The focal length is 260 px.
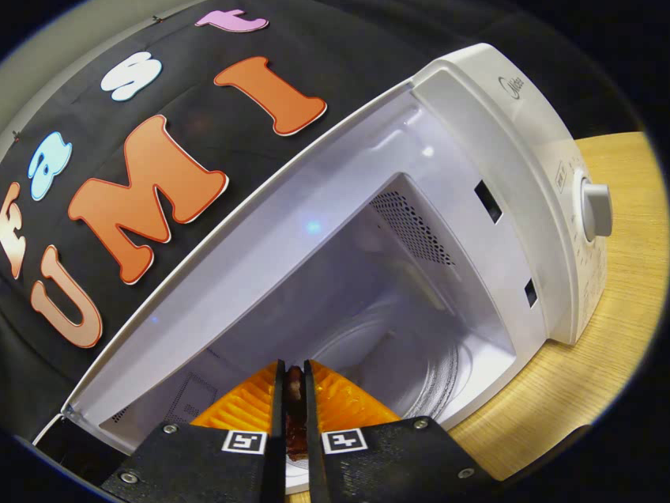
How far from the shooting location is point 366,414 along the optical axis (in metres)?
0.081

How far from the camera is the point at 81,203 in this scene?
386 millimetres

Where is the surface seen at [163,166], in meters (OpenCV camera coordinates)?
(-0.381, -0.224, 0.448)

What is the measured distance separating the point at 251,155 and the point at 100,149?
428 millimetres

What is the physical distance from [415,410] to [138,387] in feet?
0.643

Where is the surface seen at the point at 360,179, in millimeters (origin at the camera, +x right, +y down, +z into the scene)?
(10, -30, 89)

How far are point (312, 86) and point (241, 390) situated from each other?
695mm

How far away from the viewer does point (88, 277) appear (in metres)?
0.416

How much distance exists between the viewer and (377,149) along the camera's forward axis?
0.089 m

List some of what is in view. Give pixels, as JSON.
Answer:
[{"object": "white microwave", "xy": [494, 119]}]

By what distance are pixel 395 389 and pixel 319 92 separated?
26.96 inches

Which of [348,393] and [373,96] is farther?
[373,96]

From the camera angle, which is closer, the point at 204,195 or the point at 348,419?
the point at 348,419

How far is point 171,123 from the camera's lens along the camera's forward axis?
0.439 metres

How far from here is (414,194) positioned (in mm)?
101

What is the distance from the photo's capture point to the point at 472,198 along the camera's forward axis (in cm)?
9.9

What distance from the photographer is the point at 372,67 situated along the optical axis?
550 millimetres

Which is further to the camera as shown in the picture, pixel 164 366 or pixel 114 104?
pixel 114 104
